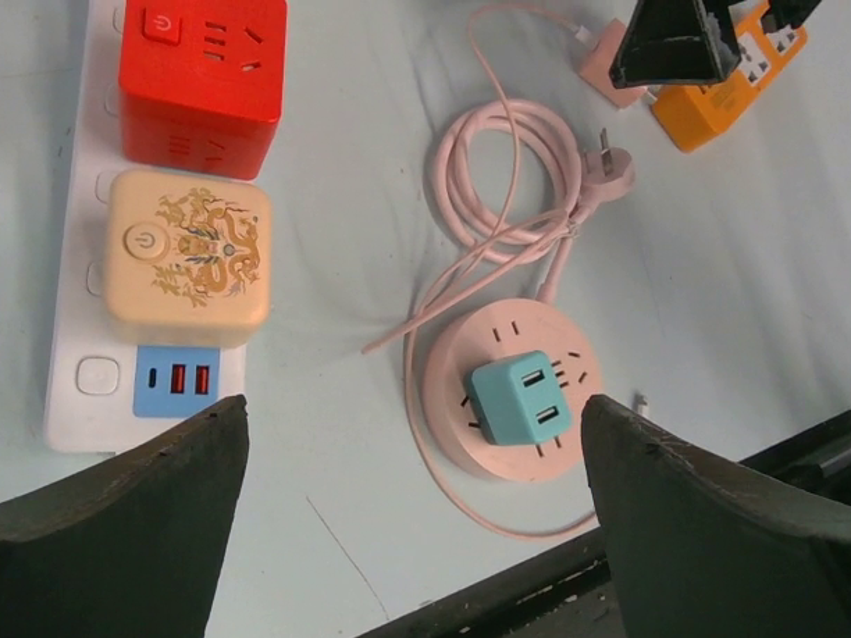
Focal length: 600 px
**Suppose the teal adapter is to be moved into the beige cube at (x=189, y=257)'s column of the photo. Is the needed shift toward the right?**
no

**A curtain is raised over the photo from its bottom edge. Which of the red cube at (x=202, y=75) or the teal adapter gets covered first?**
the teal adapter

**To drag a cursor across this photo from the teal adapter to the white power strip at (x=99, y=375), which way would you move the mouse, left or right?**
left

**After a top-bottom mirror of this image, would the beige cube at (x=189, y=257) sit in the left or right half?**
left

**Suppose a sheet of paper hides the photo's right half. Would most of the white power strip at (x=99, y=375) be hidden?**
no

